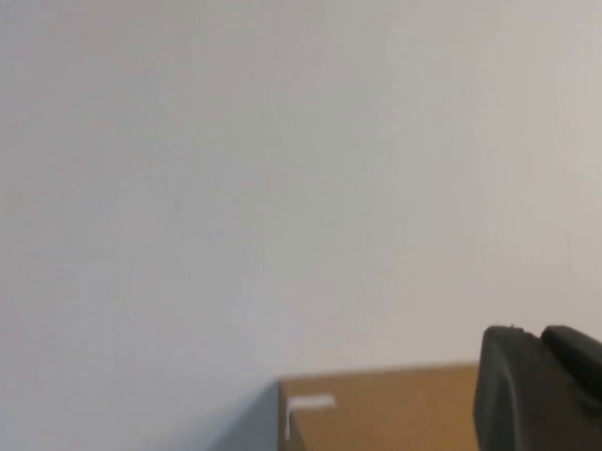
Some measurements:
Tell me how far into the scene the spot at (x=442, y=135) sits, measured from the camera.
About 603 millimeters
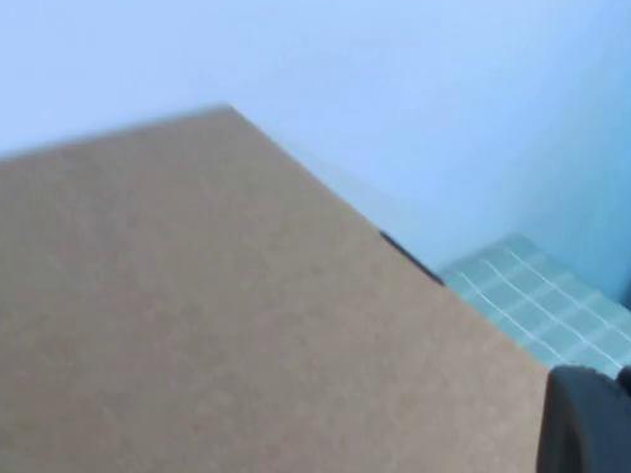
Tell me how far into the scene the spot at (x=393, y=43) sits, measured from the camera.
About 717 millimeters
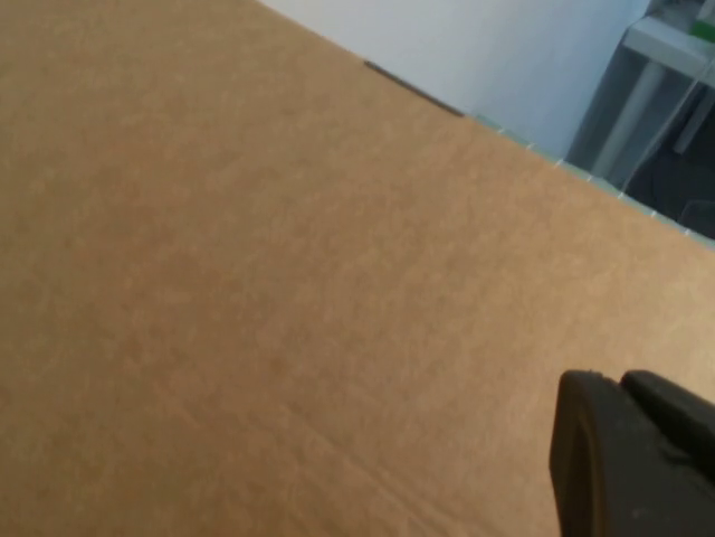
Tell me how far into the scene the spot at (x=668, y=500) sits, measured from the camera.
About 75 millimeters
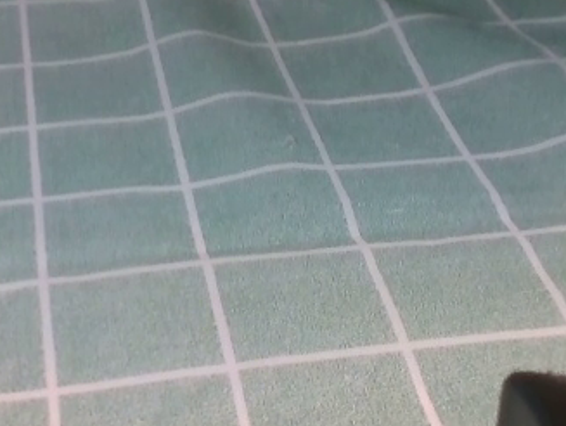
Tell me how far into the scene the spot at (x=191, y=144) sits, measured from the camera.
About 343 millimeters
